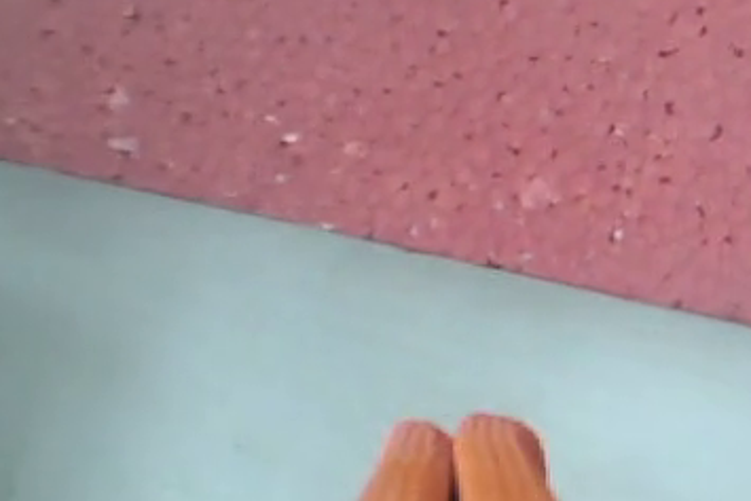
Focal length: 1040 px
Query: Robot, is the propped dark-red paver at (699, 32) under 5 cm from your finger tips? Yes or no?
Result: No.
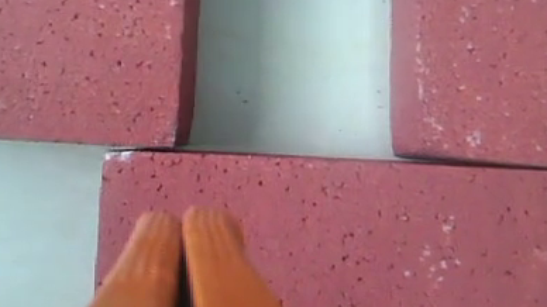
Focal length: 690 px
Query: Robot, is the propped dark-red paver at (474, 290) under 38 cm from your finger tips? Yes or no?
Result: Yes.
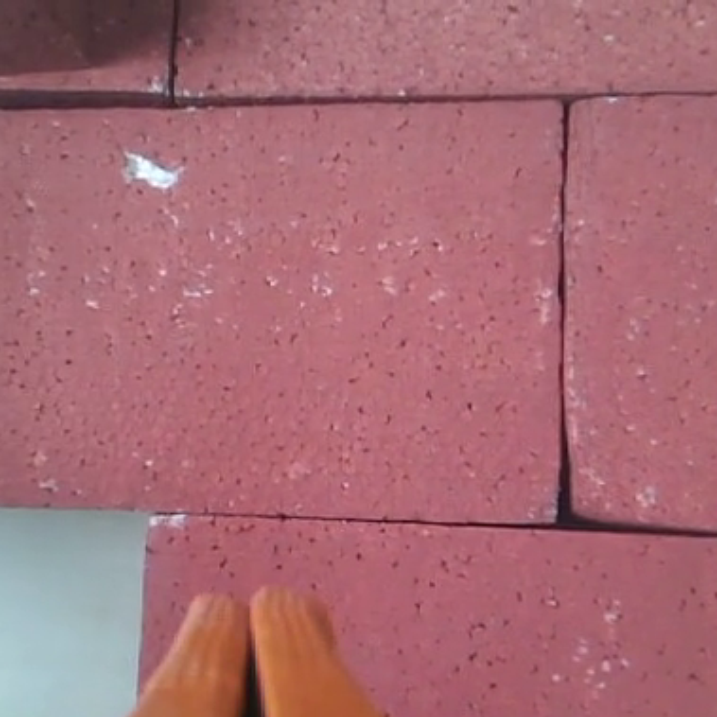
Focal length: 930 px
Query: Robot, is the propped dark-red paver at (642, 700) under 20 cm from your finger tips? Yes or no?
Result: Yes.
